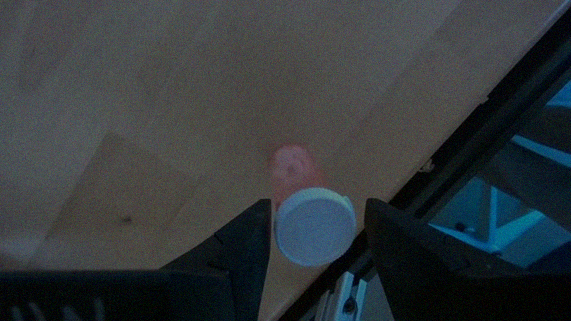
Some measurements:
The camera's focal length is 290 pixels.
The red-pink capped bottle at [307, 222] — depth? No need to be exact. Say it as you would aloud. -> Nine centimetres
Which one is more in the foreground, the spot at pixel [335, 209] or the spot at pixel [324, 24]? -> The spot at pixel [335, 209]
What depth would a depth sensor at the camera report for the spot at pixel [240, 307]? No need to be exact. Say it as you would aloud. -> Seven centimetres
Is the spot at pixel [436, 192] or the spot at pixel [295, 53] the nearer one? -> The spot at pixel [295, 53]
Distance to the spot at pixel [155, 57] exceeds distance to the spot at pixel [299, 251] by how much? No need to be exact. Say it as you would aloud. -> Three centimetres
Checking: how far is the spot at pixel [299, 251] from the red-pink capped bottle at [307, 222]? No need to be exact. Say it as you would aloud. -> One centimetre
